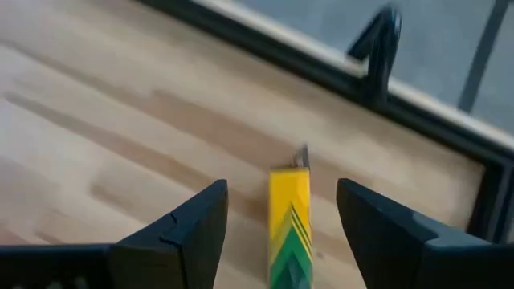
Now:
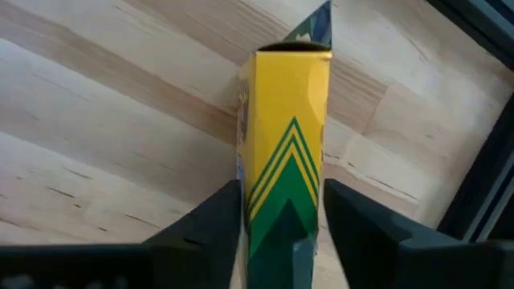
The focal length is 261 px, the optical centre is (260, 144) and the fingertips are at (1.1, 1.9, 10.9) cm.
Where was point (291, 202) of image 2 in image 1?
[293, 253]
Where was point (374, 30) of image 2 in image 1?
[356, 145]
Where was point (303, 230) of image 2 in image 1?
[301, 269]
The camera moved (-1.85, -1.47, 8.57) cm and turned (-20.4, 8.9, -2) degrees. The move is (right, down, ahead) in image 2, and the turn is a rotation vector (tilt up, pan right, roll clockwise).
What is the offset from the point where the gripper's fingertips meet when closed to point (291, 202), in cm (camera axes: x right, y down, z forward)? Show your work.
In image 1: (293, 253)
Lens distortion: small
Corrected for the turn = (293, 253) rotated by (20.4, -8.9, 2) degrees = (249, 154)
Shift in y = 154 − 202 = -48 px
Pixels from centre = 154 − 144 = 10 px
Depth = (focal length × move down − pixels from centre × move ahead) ÷ shift = (261 × (-1.47) − 10 × 8.57) ÷ (-48) = (-383.67 − 85.7) ÷ (-48) = -469.37 ÷ (-48) = 9.8 cm
Right of the camera = (x − centre x) × depth ÷ focal length = (291 − 260) × 9.8 ÷ 261 = 1.2 cm
Down from the camera = (y − centre y) × depth ÷ focal length = (202 − 144) × 9.8 ÷ 261 = 2.2 cm
From the fingertips = (right, down, depth) − fingertips = (1.2, 2.2, 9.8) − (1.1, 1.9, 10.9) = (0.1, 0.3, -1.1) cm
If I closed now, would that point be between the fingertips? yes
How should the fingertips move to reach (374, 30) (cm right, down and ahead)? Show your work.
In image 1: (356, 145)
Lens distortion: small
Corrected for the turn = (356, 145) rotated by (20.4, -8.9, 2) degrees = (318, 53)
Shift in x = 318 − 374 = -56 px
Pixels from centre = 318 − 260 = 58 px
Depth = (focal length × move right − pixels from centre × move ahead) ÷ shift = (261 × (-1.85) − 58 × 8.57) ÷ (-56) = (-482.85 − 497.06) ÷ (-56) = -979.91 ÷ (-56) = 17.5 cm
Right of the camera ≈ 7.7 cm
Down from the camera ≈ -7.8 cm
From the fingertips = (right, down, depth) − fingertips = (7.7, -7.8, 17.5) − (1.1, 1.9, 10.9) = (6.6, -9.7, 6.6) cm
If I closed now, would that point be between the fingertips? no
